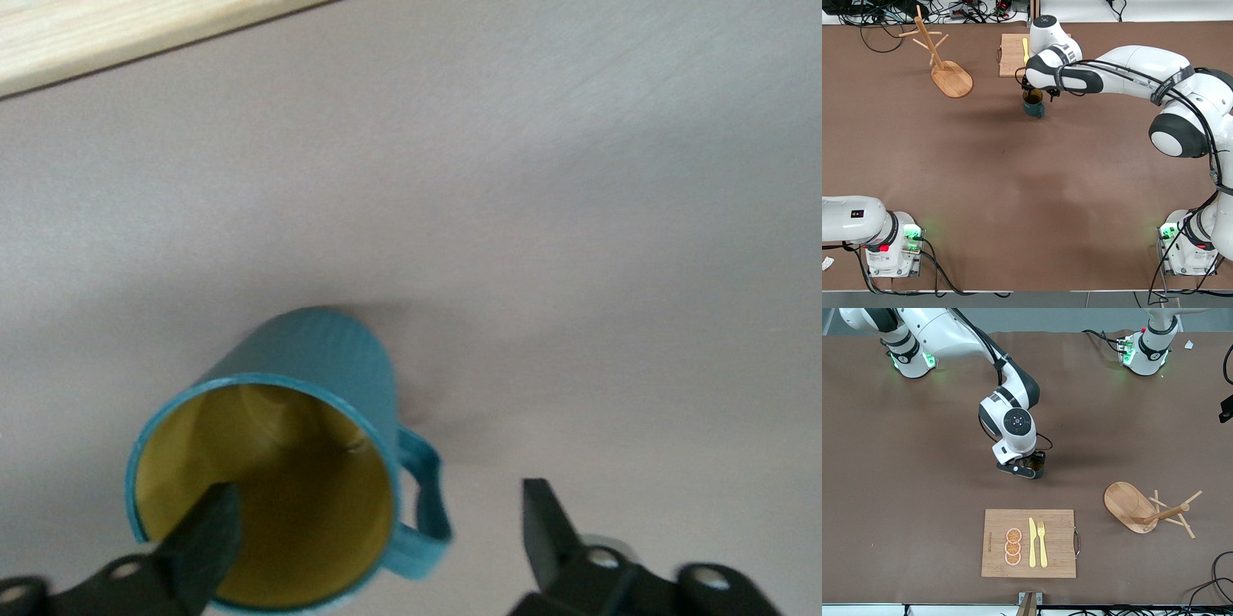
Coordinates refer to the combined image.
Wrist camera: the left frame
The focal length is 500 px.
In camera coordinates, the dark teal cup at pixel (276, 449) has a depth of 22.2 cm.
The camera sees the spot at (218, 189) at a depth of 22.0 cm.
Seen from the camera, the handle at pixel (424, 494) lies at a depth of 20.5 cm.
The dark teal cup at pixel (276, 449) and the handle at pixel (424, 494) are 6.9 cm apart.
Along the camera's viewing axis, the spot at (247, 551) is 16.7 cm out.
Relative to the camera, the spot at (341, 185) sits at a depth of 21.8 cm.
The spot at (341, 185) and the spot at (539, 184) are 8.7 cm apart.
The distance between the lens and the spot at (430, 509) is 19.5 cm.
